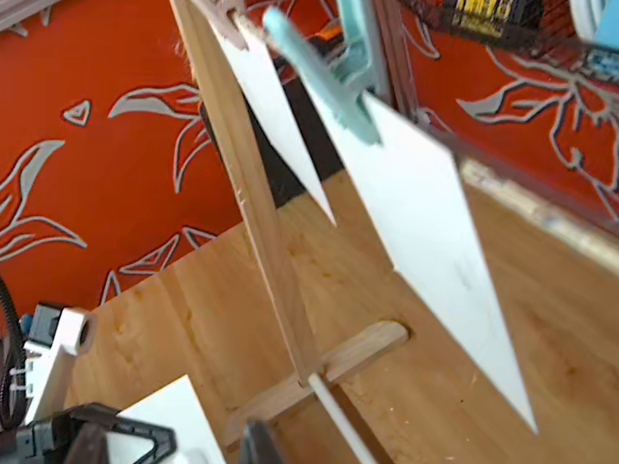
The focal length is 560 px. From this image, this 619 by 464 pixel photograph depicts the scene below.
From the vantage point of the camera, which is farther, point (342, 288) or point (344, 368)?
point (342, 288)

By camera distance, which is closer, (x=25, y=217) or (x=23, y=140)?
(x=23, y=140)

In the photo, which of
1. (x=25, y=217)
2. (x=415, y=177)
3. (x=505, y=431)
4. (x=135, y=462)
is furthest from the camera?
(x=25, y=217)

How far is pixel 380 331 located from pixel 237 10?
462 mm

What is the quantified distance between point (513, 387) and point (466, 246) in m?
0.07

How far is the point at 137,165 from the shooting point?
0.81 metres

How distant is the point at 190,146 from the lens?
84.3cm

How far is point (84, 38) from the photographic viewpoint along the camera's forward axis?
682 millimetres

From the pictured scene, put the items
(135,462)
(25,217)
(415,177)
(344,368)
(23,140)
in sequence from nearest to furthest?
(415,177)
(135,462)
(344,368)
(23,140)
(25,217)

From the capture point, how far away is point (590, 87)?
68.1cm

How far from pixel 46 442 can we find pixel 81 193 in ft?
1.47

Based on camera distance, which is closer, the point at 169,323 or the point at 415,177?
the point at 415,177

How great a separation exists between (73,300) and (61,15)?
0.42m

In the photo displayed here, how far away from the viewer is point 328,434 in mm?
623

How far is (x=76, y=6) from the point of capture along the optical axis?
658mm

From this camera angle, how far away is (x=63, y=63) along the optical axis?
2.239ft

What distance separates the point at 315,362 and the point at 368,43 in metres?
0.50

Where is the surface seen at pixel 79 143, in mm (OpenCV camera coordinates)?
(-329, -116, 748)

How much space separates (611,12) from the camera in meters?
0.43

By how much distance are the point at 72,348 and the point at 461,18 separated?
17.08 inches

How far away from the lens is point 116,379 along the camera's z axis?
0.72 meters

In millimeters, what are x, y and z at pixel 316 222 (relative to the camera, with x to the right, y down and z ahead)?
(2, -17, 852)

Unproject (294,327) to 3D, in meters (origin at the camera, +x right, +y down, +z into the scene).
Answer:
(-0.022, 0.084, 0.587)
